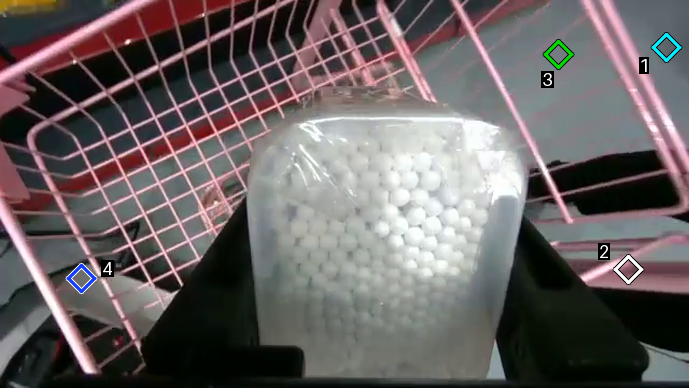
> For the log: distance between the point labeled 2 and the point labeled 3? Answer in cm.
Roughly 116.3 cm in a straight line.
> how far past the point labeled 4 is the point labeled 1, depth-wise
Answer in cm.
I'd say 54.6 cm.
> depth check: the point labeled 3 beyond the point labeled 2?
Yes
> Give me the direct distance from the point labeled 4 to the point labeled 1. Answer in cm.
They're about 184.5 cm apart.
